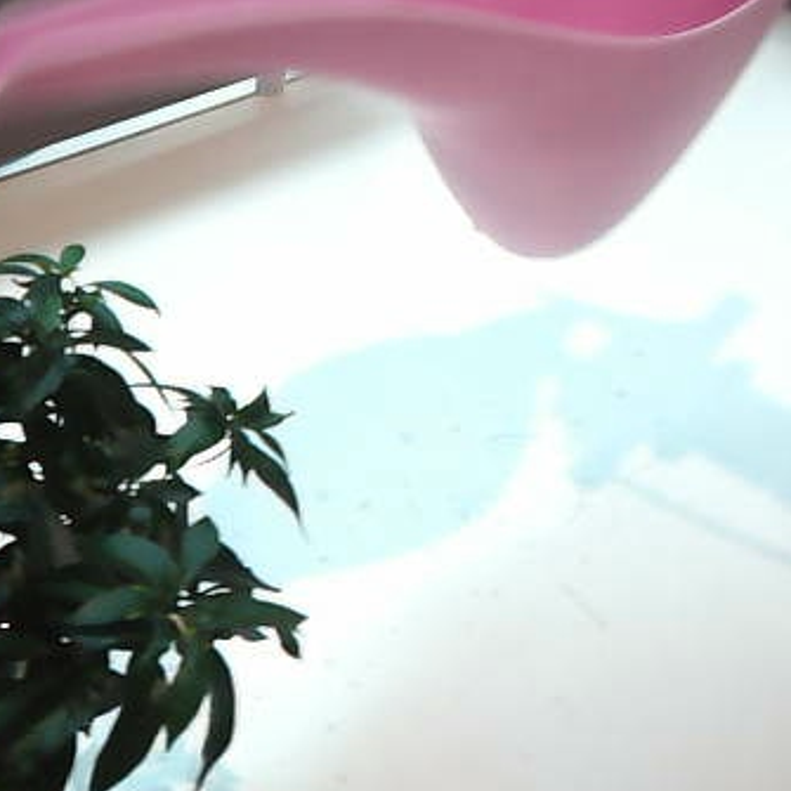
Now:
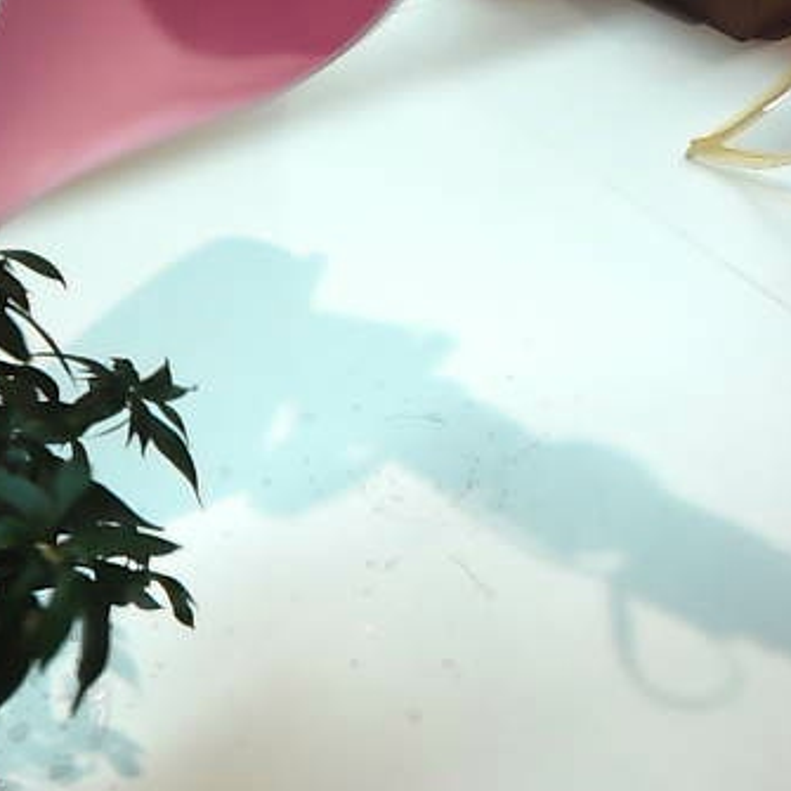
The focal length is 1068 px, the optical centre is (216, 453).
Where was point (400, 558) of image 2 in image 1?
[506, 585]
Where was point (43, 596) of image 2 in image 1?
[169, 664]
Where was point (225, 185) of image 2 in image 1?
[318, 196]
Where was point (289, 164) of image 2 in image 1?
[383, 173]
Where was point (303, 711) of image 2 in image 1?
[408, 746]
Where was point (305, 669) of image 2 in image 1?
[409, 701]
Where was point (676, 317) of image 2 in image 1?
out of view
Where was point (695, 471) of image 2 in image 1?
out of view
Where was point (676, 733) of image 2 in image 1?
out of view
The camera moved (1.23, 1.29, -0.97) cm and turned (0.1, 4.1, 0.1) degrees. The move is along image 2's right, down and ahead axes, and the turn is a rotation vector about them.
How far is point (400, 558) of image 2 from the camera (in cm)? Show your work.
Match in image 1: (506, 585)
Lens distortion: small
Without the rotation = (506, 585) rotated by (-0.1, -4.1, -0.1) degrees = (426, 584)
Disparity in x = 426 - 400 = 26 px
Pixels from centre = 426 - 216 = 210 px
Depth = (focal length · move right - pixels from centre · move ahead) / disparity = (1068 · 1.23 - 210 · (-0.97)) / 26 = (1313.64 - (-203.7)) / 26 = 1517.34 / 26 = 58.4 cm
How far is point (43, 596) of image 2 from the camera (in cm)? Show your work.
Match in image 1: (169, 664)
Lens distortion: small
Without the rotation = (169, 664) rotated by (-0.1, -4.1, -0.1) degrees = (92, 667)
Disparity in y = 667 - 596 = 71 px
Pixels from centre = 667 - 453 = 214 px
Depth = (focal length · move down - pixels from centre · move ahead) / disparity = (1068 · 1.29 - 214 · (-0.97)) / 71 = (1377.72 - (-207.58)) / 71 = 1585.3 / 71 = 22.3 cm
